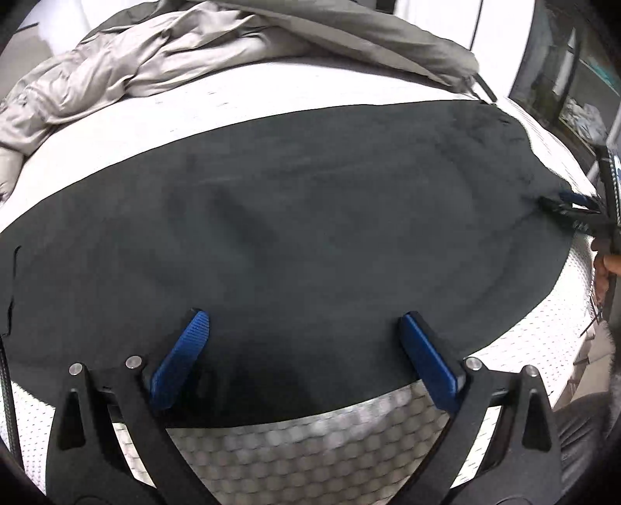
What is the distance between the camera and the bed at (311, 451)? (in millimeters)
97
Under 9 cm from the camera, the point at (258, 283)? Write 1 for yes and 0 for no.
0
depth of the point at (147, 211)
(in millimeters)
178
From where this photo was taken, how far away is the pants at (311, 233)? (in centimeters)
17.1
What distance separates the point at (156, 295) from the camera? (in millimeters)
139
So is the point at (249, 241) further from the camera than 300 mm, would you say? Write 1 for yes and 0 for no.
0
